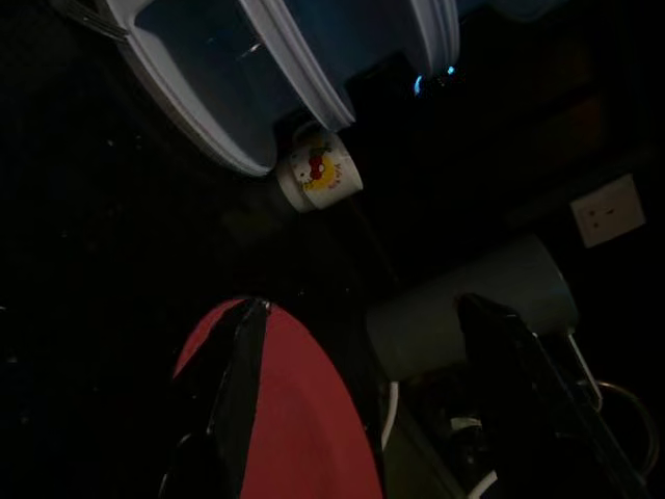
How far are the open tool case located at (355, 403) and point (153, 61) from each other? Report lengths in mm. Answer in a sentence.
No open tool case in view, so I can't say.
Give a pixel on a pink plate, and its distance along the optical axis in mm.
(300, 427), 301 mm
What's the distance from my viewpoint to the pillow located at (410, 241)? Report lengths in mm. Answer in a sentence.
I can't answer that: there isn't a pillow in the photo.
